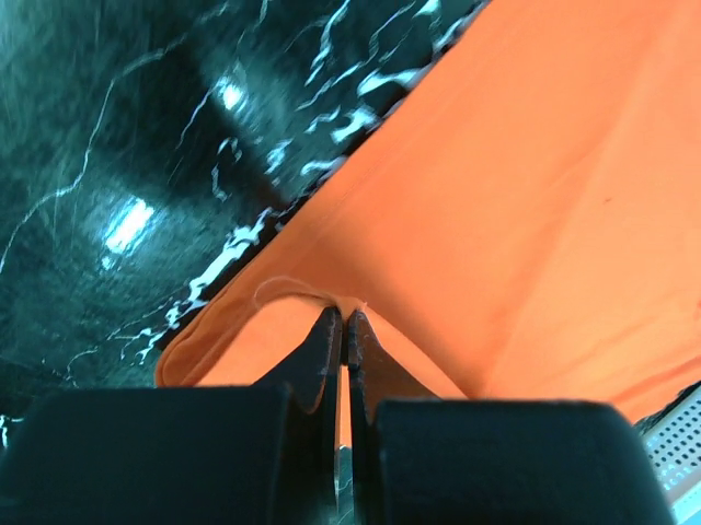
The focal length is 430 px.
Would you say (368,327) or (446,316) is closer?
(368,327)

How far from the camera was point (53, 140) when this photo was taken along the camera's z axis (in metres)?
0.13

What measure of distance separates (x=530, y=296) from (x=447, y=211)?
0.11 metres

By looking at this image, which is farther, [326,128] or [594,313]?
[594,313]

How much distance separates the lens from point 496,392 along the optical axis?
0.34 meters

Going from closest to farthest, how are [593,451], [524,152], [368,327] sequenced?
[593,451] → [368,327] → [524,152]

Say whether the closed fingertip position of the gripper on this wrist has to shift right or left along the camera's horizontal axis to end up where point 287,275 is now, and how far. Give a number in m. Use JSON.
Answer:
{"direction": "left", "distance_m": 0.027}

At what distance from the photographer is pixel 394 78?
161 millimetres

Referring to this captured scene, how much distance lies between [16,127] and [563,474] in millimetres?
155

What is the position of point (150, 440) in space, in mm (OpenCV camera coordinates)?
(-15, 13, 31)

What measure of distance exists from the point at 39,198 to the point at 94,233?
0.063ft

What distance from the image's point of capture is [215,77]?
0.446 ft

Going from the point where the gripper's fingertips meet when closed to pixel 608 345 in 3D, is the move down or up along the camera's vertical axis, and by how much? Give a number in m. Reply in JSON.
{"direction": "down", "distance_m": 0.051}

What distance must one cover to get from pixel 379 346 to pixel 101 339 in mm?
125

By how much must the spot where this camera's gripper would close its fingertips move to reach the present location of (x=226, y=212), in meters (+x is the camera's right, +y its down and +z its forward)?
(-0.046, -0.040, 0.014)

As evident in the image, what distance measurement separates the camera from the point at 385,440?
35 mm

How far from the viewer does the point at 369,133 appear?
0.17m

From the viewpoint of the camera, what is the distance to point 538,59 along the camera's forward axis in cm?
18.1

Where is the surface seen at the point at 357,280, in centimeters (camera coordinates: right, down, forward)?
(0.3, 0.7, 21.1)

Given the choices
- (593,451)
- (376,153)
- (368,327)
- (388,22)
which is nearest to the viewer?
(593,451)

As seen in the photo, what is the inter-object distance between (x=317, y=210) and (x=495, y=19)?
0.335 ft

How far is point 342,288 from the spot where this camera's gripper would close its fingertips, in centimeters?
6.1

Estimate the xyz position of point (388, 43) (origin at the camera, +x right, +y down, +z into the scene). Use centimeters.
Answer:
(1.3, -8.0, 15.2)

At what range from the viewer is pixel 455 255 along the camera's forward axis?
22.6 centimetres

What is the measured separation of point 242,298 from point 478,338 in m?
0.17

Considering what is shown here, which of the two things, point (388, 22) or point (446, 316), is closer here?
point (388, 22)

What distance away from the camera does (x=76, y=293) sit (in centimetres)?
15.6
